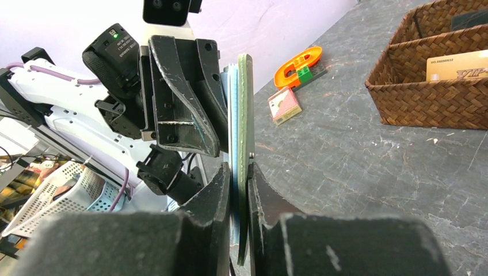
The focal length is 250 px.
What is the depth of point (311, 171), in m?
0.414
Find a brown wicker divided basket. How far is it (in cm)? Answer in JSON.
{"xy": [426, 98], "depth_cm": 30.2}
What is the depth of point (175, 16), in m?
0.239
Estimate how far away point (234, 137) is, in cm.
11.6
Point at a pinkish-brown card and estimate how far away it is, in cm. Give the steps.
Location: (283, 105)
Opposite edges: (270, 112), (296, 97)
Apparent span = sqrt((296 - 270)**2 + (112 - 97)**2) = 30 px
Real span ~ 6.7 cm
Depth = focal length * real span / apparent span = 250 * 6.7 / 30 = 55.8 cm
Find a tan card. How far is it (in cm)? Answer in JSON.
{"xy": [457, 64], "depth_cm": 32.9}
